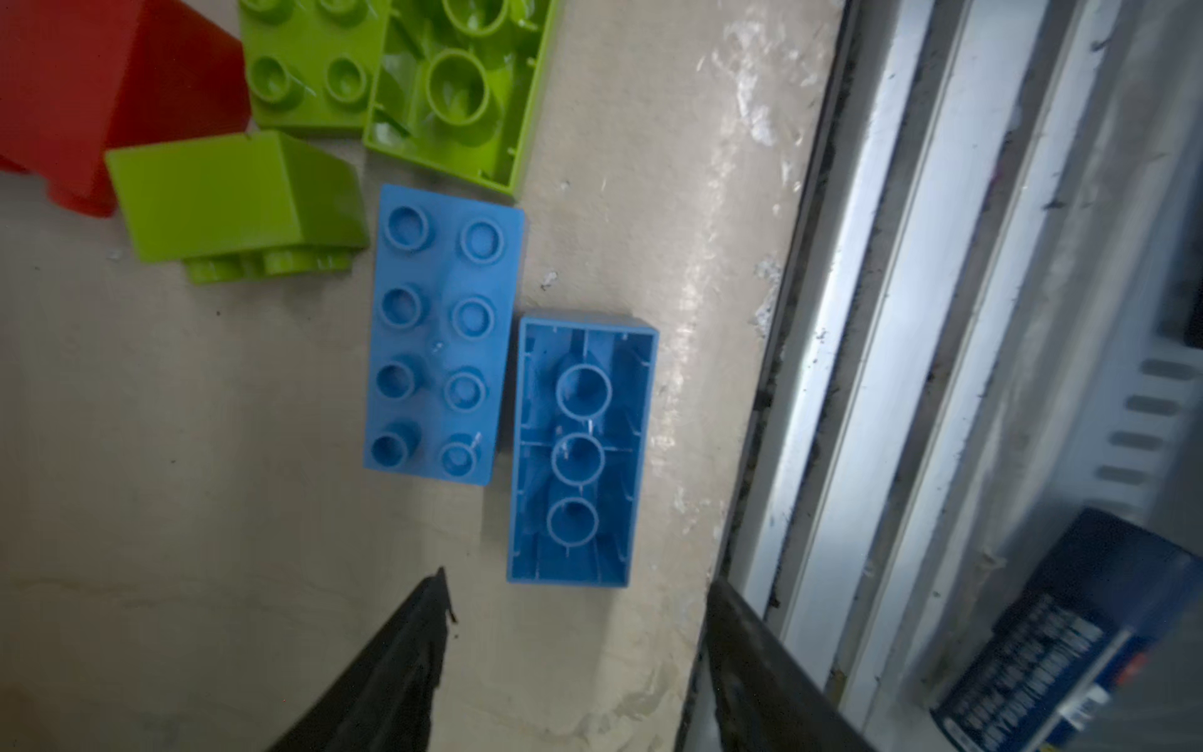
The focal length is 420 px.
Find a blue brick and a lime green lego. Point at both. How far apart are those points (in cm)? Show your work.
Blue brick: at (448, 244), depth ≈ 9.5 cm
Lime green lego: at (240, 205), depth ≈ 7.9 cm
Difference across the image ≈ 3.4 cm
Depth difference = 9.5 - 7.9 = 1.6 cm
Total distance = √(difference across the image² + depth difference²) = √(3.4² + 1.6²) = 3.8 cm
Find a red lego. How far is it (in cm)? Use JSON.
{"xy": [114, 71], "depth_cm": 7.3}
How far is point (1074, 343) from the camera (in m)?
0.12
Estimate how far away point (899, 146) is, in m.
0.11
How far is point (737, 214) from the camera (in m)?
0.11
